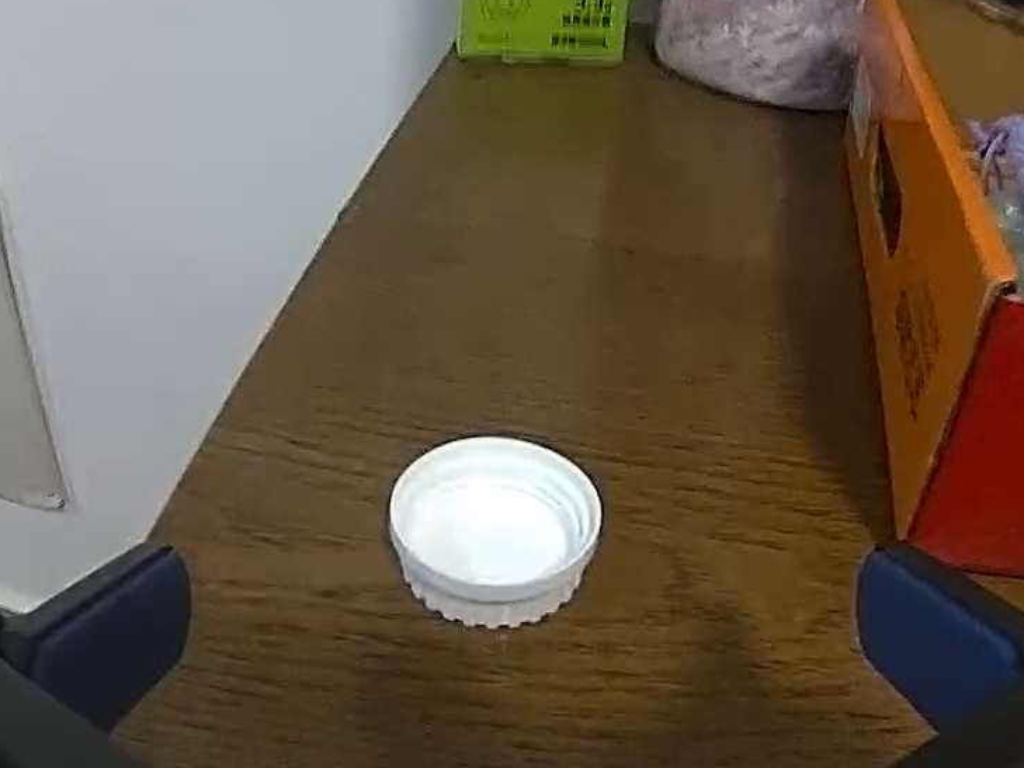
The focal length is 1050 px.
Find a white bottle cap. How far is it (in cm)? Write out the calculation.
Position in the image: (492, 521)
Endpoints: (391, 532), (599, 532)
Span in pixels = 599 - 391 = 208 px
Actual span ~ 4.0 cm
Depth = focal length * actual span / span in pixels = 1050 * 4.0 / 208 = 20.2 cm
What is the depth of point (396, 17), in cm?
56.1
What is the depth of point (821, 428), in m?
0.26
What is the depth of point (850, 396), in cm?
26.8
